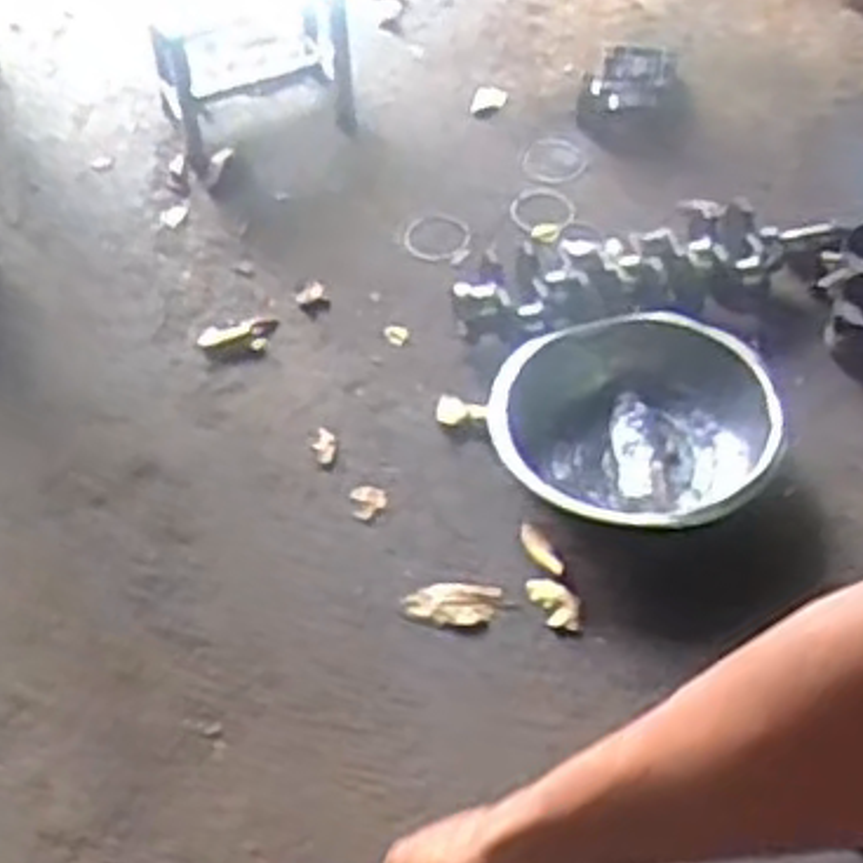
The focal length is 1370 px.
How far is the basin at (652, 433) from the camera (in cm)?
177.1
